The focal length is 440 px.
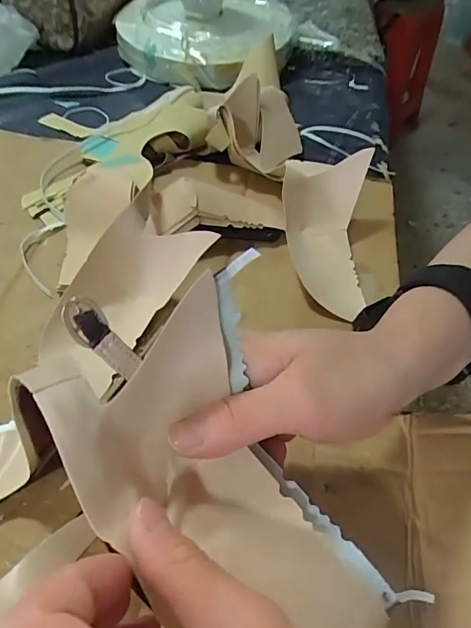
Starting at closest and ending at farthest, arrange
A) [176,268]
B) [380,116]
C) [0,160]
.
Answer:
[176,268], [0,160], [380,116]

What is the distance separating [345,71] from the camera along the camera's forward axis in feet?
2.123

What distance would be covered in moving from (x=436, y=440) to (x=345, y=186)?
227 mm

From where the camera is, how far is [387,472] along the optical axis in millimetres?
256

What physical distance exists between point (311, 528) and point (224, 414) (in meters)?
0.058

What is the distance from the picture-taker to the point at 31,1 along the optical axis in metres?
0.581

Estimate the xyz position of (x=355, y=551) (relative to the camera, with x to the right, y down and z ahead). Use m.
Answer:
(0.049, 0.097, 0.175)

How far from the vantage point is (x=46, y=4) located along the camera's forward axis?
1.897 ft

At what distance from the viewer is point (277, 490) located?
0.580ft

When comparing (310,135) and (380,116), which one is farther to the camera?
(380,116)

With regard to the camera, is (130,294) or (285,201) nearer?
(130,294)

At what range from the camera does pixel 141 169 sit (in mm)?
363

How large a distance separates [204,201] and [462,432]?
0.251 m

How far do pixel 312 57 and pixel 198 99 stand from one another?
0.771 ft

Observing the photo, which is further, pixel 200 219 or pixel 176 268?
pixel 200 219

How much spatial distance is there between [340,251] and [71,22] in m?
0.494

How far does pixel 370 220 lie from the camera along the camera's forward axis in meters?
0.408

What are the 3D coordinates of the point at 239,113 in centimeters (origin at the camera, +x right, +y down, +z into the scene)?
(0.4, -20.0, 45.3)

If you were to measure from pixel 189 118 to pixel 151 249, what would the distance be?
218 mm

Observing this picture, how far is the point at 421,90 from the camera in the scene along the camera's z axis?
1981 millimetres

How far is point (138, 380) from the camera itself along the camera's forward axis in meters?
0.163

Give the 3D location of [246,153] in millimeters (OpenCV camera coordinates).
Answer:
(11, -166, 465)

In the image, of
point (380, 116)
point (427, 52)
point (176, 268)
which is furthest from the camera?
point (427, 52)
